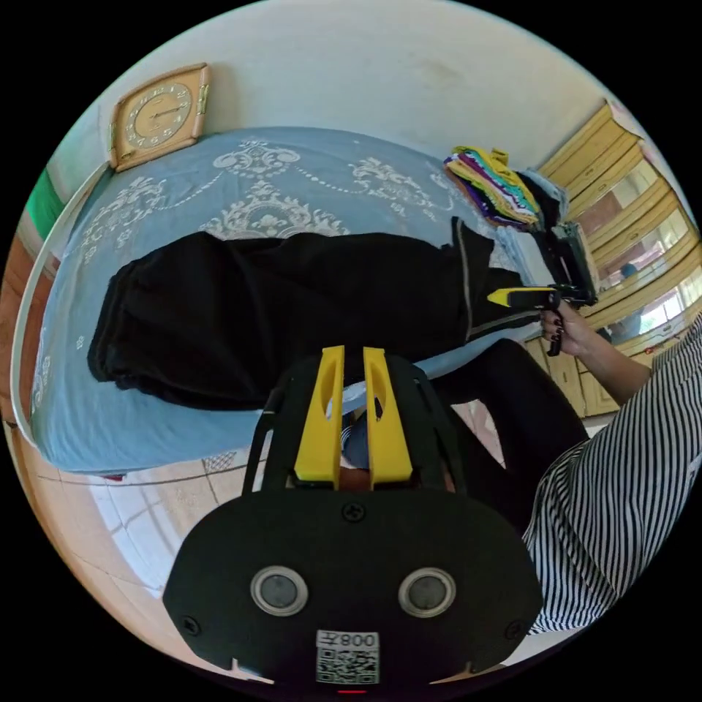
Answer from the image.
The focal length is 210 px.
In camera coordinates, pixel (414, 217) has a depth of 43.4 cm.
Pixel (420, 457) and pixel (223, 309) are 24.7 cm apart.
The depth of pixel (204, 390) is 18.1 cm.
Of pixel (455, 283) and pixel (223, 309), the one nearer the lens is pixel (223, 309).
